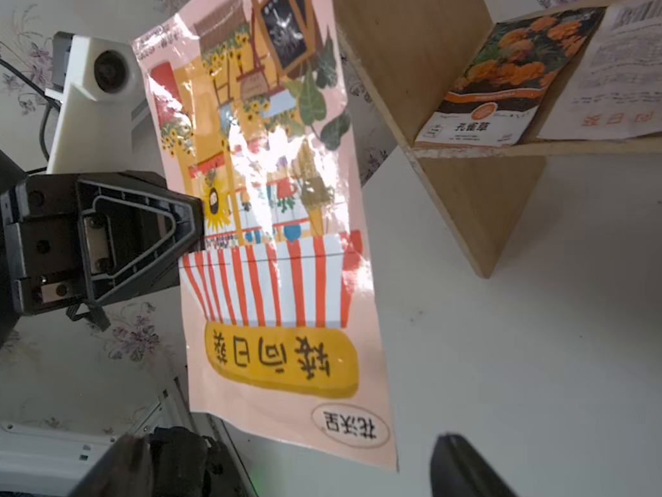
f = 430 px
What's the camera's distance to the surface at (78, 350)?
71.0 centimeters

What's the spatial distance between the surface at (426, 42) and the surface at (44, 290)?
40.4 centimeters

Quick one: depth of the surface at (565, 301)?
50.7 centimeters

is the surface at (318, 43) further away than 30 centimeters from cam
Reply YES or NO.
NO

